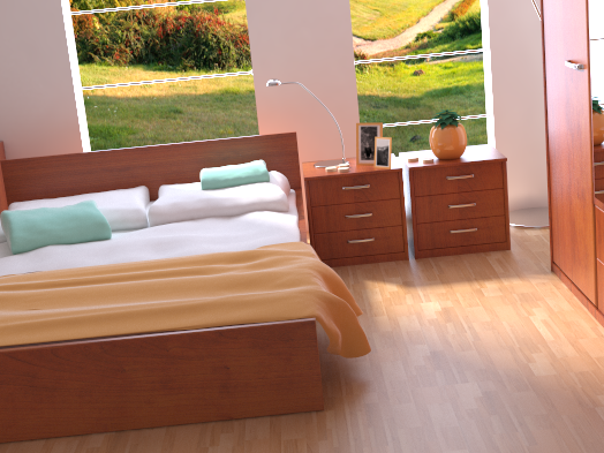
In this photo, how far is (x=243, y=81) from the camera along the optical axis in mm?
7186

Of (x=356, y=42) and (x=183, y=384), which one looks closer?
(x=183, y=384)

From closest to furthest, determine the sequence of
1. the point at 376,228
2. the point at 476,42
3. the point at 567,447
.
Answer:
the point at 567,447
the point at 376,228
the point at 476,42

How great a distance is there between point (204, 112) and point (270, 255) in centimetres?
377

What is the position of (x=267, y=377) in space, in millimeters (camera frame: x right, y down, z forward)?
(-103, 459, 3117)

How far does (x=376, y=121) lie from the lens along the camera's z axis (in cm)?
719

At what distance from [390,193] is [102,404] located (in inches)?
73.7

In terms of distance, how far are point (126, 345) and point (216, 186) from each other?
161cm

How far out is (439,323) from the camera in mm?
3793

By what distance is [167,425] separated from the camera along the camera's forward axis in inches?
124

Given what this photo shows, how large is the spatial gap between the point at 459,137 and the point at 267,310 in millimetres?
1738

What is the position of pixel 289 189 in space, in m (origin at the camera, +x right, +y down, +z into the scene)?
(-0.06, -0.17, 4.81)

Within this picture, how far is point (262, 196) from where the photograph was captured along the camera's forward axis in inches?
175

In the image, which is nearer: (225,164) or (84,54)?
(225,164)

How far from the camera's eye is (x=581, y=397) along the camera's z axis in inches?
121

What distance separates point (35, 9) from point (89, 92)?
2.10 metres

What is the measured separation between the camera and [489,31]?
5.07 m

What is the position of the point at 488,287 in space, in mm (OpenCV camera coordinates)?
(756, 248, 4139)

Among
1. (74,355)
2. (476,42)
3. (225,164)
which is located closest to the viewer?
(74,355)

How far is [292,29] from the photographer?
199 inches

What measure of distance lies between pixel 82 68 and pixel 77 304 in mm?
3993

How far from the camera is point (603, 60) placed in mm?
3264

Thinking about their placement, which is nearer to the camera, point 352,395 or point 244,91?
point 352,395
